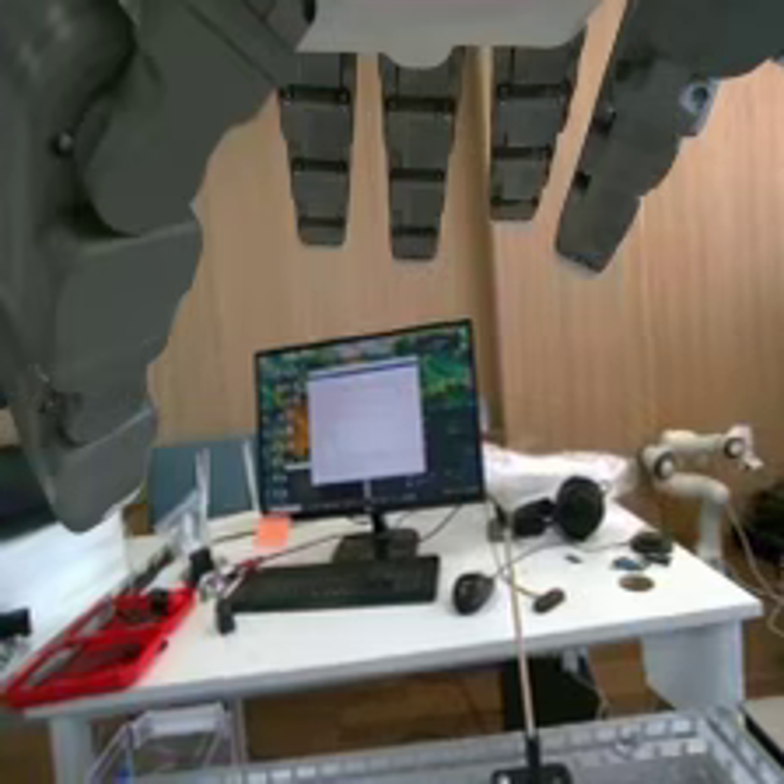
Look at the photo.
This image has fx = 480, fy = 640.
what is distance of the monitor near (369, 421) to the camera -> 44.2in.
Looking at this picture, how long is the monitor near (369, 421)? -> 20.3in.
